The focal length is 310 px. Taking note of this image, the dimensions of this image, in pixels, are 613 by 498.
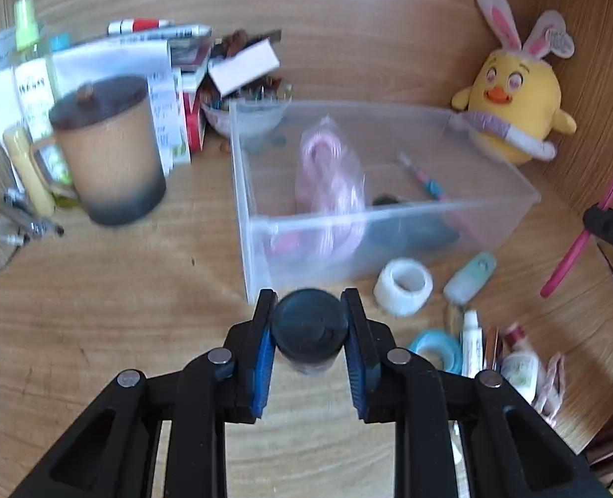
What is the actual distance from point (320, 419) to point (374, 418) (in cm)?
11.2

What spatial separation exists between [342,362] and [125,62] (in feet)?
0.959

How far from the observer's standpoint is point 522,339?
0.616 feet

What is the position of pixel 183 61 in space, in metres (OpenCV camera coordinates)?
(-0.117, -0.172, 0.228)

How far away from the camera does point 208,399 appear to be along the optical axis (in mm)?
63

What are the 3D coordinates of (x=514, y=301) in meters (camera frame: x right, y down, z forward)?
(0.190, 0.053, 0.229)

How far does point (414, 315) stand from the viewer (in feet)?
0.713

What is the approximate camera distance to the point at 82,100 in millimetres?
167

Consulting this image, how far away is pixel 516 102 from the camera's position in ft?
0.988

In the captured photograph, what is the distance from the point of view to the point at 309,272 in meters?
0.210

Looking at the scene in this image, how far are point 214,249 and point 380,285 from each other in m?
0.133

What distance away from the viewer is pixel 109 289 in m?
0.201

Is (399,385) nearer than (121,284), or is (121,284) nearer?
(399,385)

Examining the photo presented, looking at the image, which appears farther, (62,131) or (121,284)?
(121,284)

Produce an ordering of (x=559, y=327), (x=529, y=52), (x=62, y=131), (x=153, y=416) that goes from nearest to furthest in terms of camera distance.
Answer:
1. (x=153, y=416)
2. (x=62, y=131)
3. (x=559, y=327)
4. (x=529, y=52)

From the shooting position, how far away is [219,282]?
0.727ft

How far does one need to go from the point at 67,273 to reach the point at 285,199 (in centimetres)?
21.6
